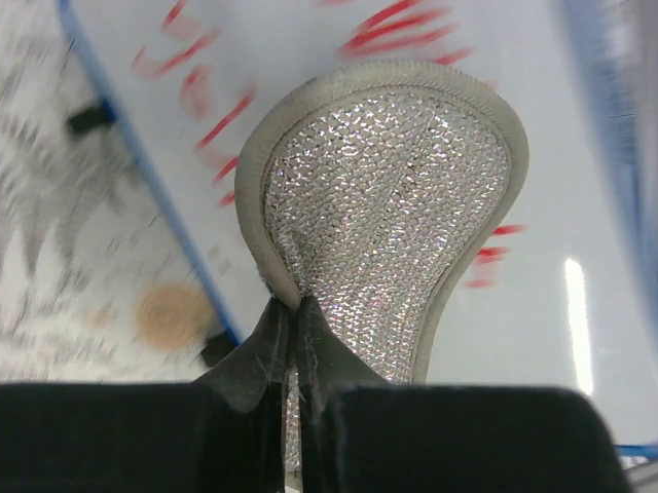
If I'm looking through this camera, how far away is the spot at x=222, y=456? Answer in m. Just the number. 0.04
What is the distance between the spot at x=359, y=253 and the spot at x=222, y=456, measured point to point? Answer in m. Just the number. 0.09
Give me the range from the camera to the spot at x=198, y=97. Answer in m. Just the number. 0.21
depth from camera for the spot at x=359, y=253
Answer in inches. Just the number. 5
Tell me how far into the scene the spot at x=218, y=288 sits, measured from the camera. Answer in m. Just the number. 0.28
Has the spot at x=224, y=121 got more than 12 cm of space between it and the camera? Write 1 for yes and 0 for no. 1
